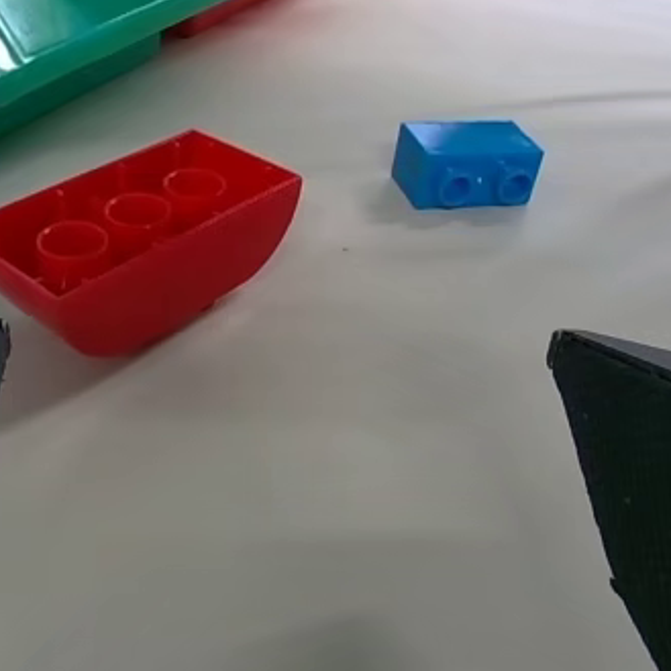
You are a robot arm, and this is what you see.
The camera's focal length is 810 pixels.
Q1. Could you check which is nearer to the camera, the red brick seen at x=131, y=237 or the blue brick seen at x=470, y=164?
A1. The closer one is the red brick.

